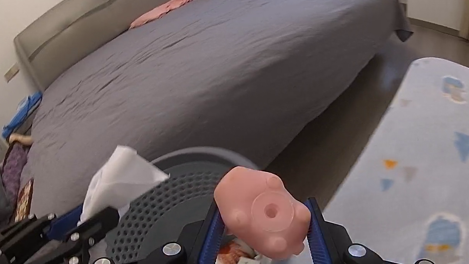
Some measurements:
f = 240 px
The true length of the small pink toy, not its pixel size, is 4.7cm.
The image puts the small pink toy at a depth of 10.2cm.
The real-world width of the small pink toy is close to 3.1cm.
